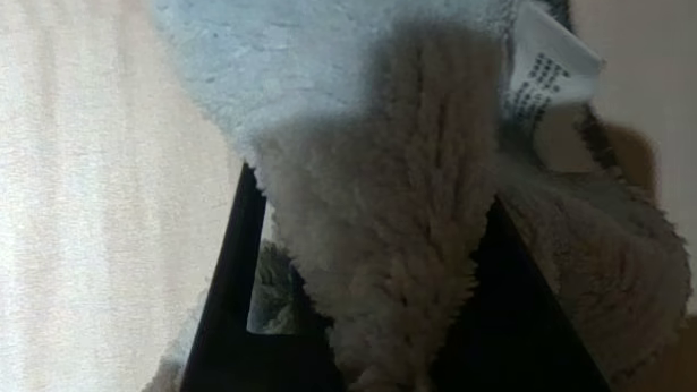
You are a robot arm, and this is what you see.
If I'm looking through this camera, how far away is pixel x=112, y=184 (centimetres)? A rough figure will do.
around 17 centimeters
Distance of pixel x=25, y=119 from the lens (centimetres)? A rough figure will do.
around 17 centimeters
What distance is there between pixel x=48, y=119 and pixel x=151, y=220 (centimetres)? A rough figure will do.
around 3 centimeters
